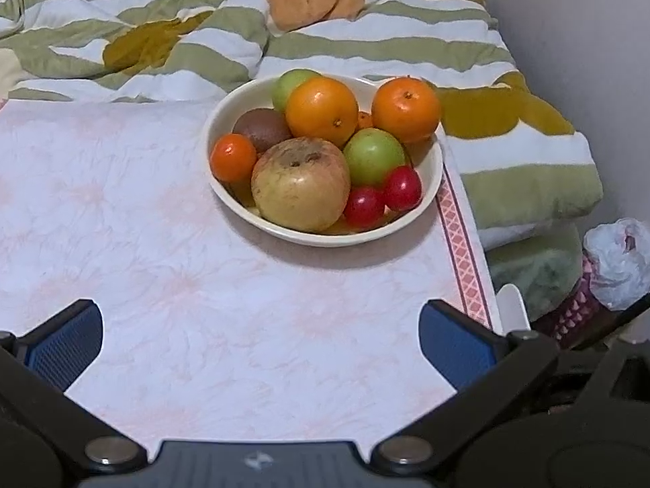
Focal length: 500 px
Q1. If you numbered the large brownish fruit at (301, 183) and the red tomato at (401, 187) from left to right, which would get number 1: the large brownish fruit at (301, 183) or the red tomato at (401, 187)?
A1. The large brownish fruit.

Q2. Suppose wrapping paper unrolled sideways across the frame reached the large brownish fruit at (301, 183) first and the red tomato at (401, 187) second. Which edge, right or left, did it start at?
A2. Left.

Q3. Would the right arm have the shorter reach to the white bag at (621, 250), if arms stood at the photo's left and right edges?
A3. Yes.

